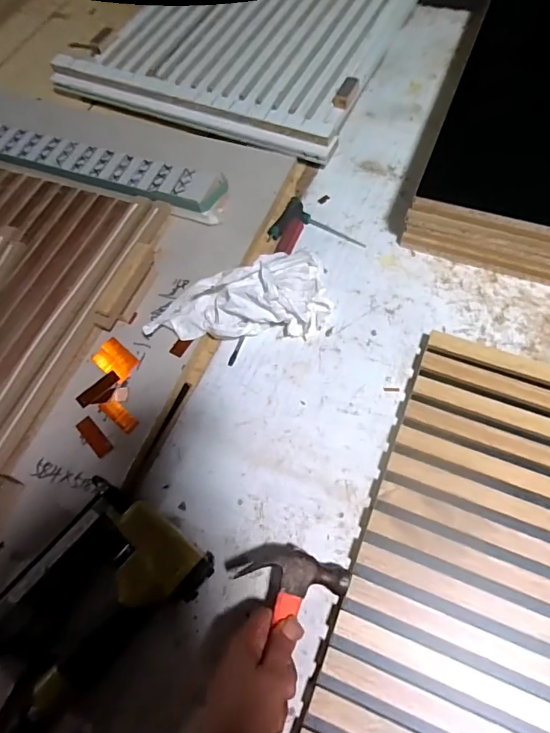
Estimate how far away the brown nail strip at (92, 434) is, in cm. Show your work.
Edge pixels: (80, 421), (107, 454)
True span ~ 4.8 cm
Span in the image = sqrt((107 - 80)**2 + (454 - 421)**2) = 43 px
Focal length ~ 460 px
Distance = focal length * true span / span in the image = 460 * 4.8 / 43 = 51.3 cm
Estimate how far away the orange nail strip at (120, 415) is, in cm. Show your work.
Edge pixels: (101, 403), (131, 431)
True span ~ 4.8 cm
Span in the image = sqrt((131 - 101)**2 + (431 - 403)**2) = 41 px
Distance = focal length * true span / span in the image = 460 * 4.8 / 41 = 53.9 cm
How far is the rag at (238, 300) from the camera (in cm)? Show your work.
Edge pixels: (144, 326), (327, 325)
True span ~ 21.9 cm
Span in the image = sqrt((327 - 144)**2 + (326 - 325)**2) = 183 px
Distance = focal length * true span / span in the image = 460 * 21.9 / 183 = 55.0 cm
